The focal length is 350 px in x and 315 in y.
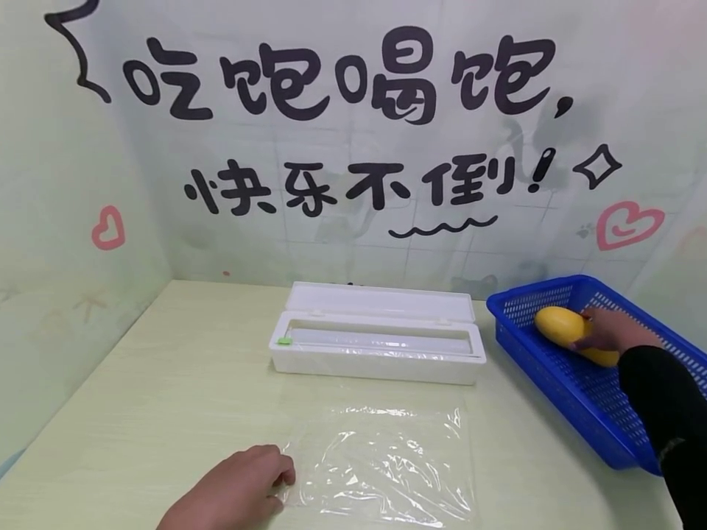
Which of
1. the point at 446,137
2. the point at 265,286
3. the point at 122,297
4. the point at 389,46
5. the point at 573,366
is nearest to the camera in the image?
the point at 389,46

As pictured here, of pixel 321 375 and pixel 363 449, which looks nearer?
pixel 363 449

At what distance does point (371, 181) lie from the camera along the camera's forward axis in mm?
604

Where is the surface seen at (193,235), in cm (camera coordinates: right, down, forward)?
(-30.9, -6.4, 70.9)

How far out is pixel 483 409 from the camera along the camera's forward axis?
1.803 feet

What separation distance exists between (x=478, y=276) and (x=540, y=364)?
25.5 centimetres

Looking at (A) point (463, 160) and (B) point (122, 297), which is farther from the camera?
(B) point (122, 297)

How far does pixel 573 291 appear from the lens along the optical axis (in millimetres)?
679

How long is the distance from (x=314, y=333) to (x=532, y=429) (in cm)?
37.4

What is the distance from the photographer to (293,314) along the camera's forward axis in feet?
2.036

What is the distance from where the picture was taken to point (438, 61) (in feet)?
1.538

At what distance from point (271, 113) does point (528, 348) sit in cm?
56.7

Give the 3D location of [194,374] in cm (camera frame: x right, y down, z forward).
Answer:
(-27.1, 20.7, 63.0)

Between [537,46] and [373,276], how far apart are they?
50.1 centimetres

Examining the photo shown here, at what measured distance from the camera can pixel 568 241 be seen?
647 mm

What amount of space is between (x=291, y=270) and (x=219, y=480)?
1.460ft

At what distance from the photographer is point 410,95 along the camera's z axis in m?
0.504

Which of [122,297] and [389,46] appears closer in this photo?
[389,46]

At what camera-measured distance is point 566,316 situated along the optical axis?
0.627m

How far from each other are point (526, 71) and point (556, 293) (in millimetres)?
446

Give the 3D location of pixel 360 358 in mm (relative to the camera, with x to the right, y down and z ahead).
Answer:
(11, 162, 555)

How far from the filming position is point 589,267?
26.55 inches

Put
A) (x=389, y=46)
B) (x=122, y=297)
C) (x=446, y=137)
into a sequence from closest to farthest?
(x=389, y=46) → (x=446, y=137) → (x=122, y=297)
